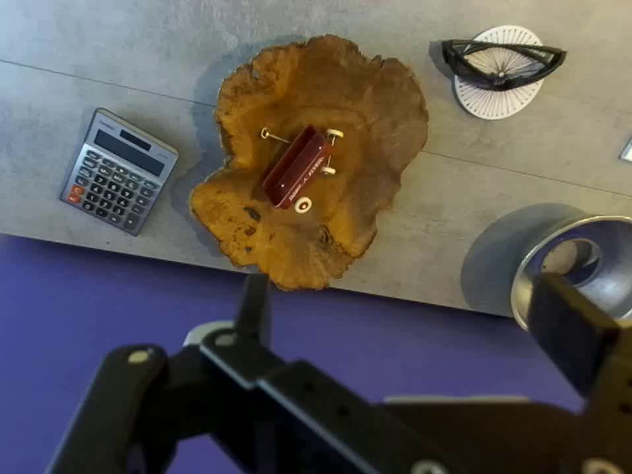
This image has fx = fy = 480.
Operator: How much more remote from the camera is pixel (617, 317) than pixel (472, 53)?
Robot: 132 mm.
Operator: Figure out whether pixel (205, 446) or pixel (269, 272) is nearer the camera.
Robot: Pixel (205, 446).
Operator: In terms of distance to the camera, which is greater: pixel (29, 359) or pixel (598, 346)?
Robot: Pixel (29, 359).
